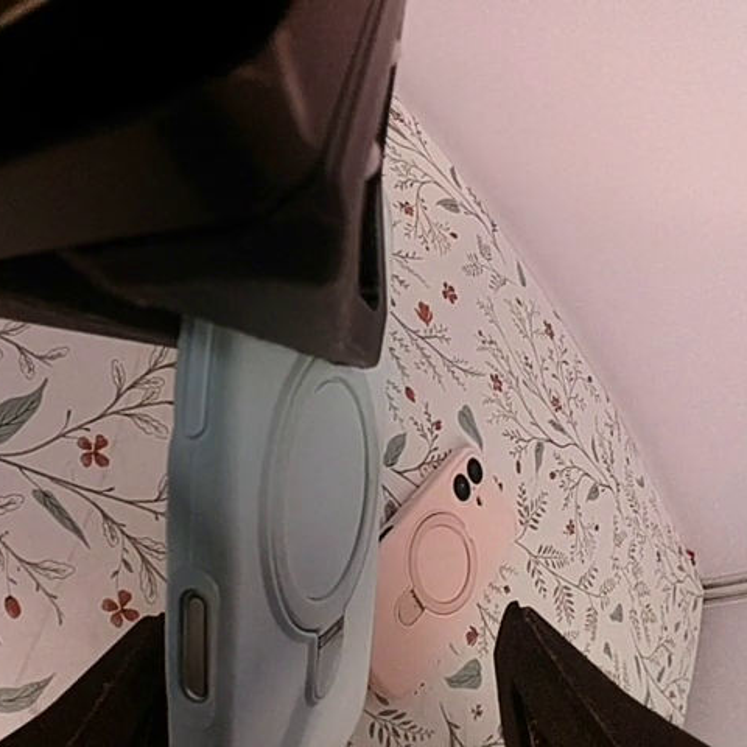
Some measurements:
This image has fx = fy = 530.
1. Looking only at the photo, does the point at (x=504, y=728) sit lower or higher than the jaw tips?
lower
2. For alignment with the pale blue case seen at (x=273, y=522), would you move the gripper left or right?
left
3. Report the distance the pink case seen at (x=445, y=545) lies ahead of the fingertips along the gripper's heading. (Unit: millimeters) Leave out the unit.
147
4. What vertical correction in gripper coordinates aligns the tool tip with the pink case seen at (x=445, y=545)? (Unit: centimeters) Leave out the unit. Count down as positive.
11.7
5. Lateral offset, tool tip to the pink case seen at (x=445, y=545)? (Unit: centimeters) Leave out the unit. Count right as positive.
6.3
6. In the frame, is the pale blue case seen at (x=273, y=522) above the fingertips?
yes
